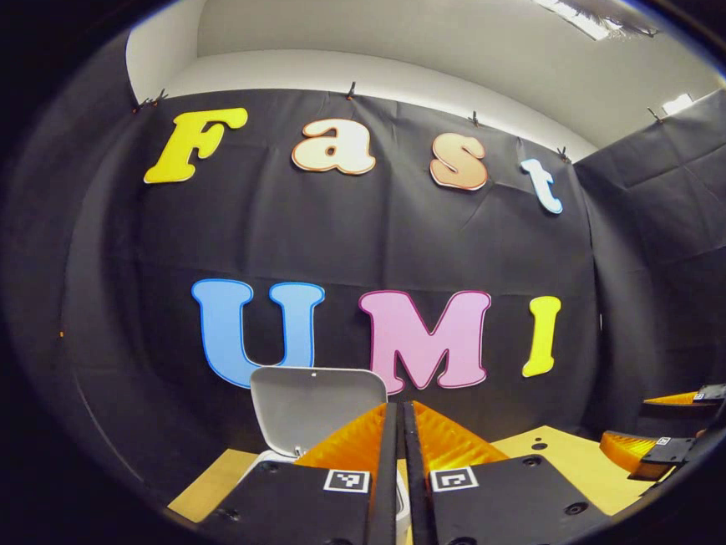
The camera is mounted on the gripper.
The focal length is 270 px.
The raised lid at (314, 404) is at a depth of 0.328 m.
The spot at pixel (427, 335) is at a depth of 0.630 m.
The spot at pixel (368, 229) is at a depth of 0.645 m.
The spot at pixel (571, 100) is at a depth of 1.111 m.
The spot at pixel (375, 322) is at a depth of 0.620 m.
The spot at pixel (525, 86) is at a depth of 1.189 m.
